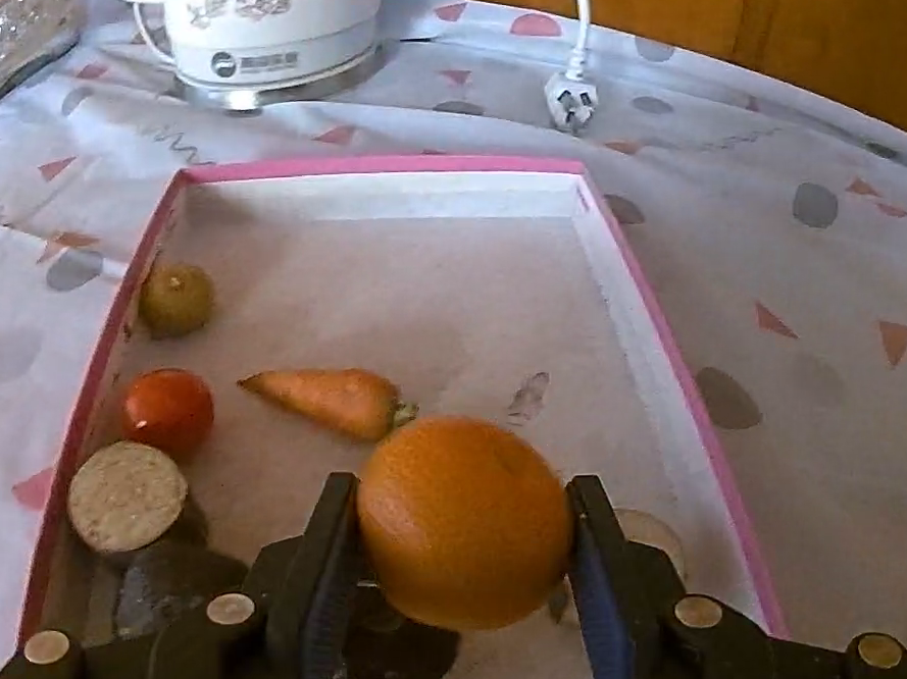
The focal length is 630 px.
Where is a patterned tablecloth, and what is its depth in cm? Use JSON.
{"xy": [820, 268], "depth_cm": 29.0}
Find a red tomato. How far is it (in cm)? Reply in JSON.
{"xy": [166, 412], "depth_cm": 17.0}
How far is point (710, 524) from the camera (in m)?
0.165
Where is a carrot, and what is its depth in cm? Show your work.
Position in the image: (325, 397)
Endpoints: (316, 426), (340, 369)
Span in pixels = √((340 − 316)² + (426 − 369)²) = 62 px
Physical span ≈ 1.9 cm
Distance from the camera = focal length × physical span ÷ span in pixels = 630 × 1.9 ÷ 62 = 19.3 cm
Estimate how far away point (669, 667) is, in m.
0.068
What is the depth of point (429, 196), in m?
0.273
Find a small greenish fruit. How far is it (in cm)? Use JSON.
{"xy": [177, 299], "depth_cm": 20.7}
